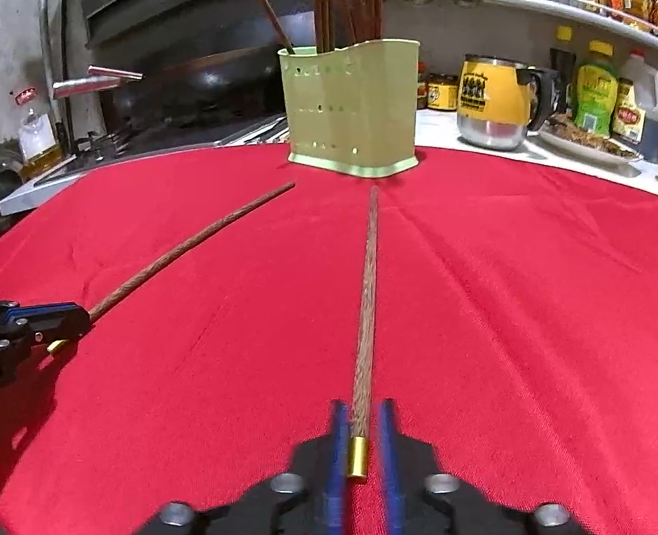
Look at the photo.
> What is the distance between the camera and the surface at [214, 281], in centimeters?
approx. 21.3 cm
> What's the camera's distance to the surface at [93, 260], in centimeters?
approx. 26.4 cm
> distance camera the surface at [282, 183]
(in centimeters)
approx. 34.5 cm
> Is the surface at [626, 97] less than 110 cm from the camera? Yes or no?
yes
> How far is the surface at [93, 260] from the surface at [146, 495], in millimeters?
approx. 231 mm
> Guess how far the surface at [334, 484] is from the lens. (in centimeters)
approx. 6.9 cm
